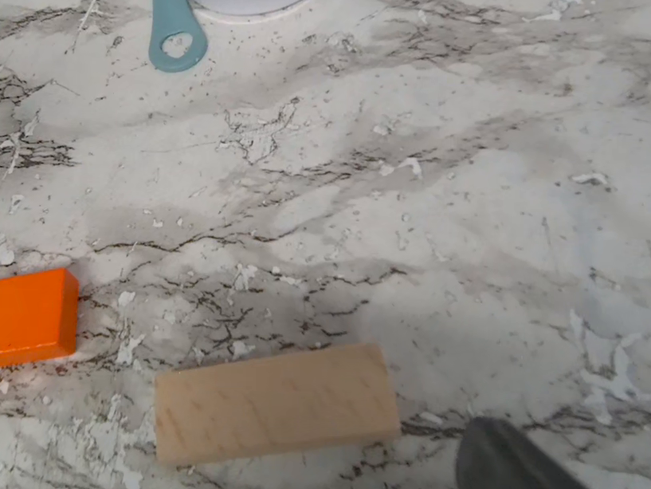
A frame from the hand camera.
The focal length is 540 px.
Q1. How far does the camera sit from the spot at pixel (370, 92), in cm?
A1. 24.4 cm

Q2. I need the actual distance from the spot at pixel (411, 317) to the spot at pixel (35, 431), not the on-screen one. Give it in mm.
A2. 140 mm

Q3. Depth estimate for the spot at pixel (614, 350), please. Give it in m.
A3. 0.201 m

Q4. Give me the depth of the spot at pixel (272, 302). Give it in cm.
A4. 20.7 cm

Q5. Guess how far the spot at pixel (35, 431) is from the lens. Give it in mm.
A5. 188 mm

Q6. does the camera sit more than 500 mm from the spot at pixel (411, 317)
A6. no

